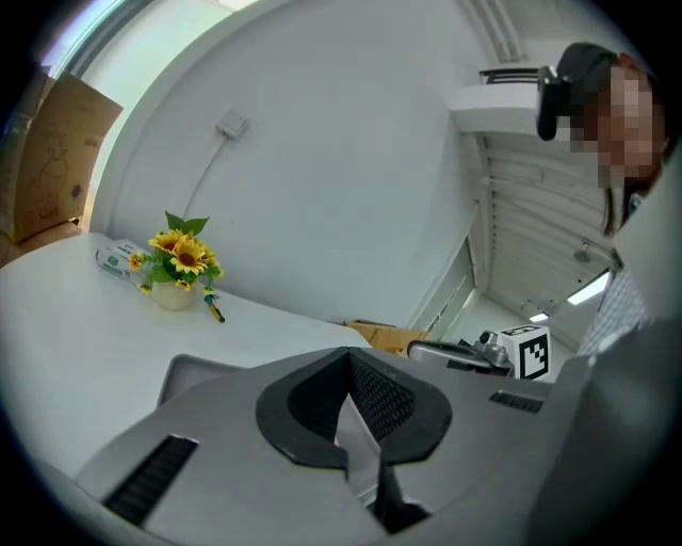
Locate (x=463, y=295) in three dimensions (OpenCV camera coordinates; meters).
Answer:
(2.980, 0.618, 3.435)

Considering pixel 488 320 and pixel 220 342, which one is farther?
pixel 488 320

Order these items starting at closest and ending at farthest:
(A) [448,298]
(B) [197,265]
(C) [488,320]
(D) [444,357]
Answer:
(D) [444,357] → (B) [197,265] → (A) [448,298] → (C) [488,320]

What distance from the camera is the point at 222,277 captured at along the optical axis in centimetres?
53.3

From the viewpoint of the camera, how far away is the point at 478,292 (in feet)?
12.68

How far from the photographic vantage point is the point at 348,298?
0.95 metres

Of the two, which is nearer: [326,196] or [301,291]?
[326,196]

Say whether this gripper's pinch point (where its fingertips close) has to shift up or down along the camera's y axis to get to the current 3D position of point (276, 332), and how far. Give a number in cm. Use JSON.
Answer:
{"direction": "down", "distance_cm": 13.5}

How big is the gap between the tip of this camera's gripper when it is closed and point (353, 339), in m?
0.64

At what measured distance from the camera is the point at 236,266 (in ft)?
1.80

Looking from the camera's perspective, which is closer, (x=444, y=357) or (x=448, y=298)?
(x=444, y=357)

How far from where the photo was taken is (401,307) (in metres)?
1.39

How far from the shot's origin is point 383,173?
0.72 meters

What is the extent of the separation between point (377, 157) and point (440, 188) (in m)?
0.66

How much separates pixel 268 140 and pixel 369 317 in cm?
116.9

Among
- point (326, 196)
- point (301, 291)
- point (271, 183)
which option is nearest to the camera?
point (271, 183)

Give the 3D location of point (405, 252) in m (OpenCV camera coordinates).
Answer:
(0.433, -0.132, 1.071)

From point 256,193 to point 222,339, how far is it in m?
0.47

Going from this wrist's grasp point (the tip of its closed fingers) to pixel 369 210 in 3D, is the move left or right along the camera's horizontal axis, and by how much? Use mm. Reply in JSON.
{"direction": "right", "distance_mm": 122}

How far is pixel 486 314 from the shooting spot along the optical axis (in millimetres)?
3617

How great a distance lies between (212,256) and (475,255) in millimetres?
3542

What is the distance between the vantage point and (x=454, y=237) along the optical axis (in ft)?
4.77

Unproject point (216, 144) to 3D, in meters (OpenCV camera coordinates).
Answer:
(-0.406, -0.408, 0.353)

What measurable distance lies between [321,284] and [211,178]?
2.083ft

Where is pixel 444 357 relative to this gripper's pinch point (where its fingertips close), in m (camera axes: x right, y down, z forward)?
(0.117, 0.053, 0.054)

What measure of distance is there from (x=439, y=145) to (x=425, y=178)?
0.940 feet

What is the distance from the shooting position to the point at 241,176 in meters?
0.44
